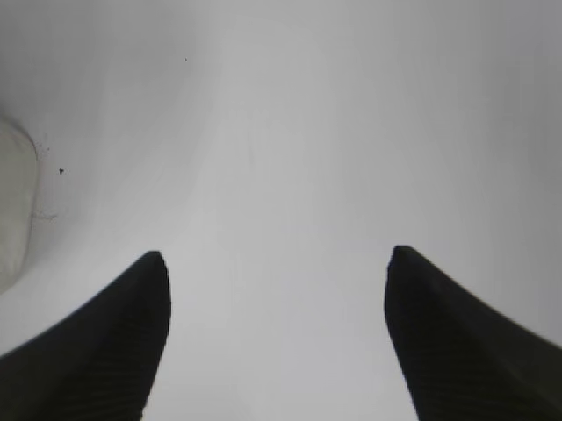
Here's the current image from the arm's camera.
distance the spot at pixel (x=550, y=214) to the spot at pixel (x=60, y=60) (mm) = 368
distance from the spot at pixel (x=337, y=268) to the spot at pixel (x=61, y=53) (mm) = 251
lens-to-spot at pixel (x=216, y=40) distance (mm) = 310
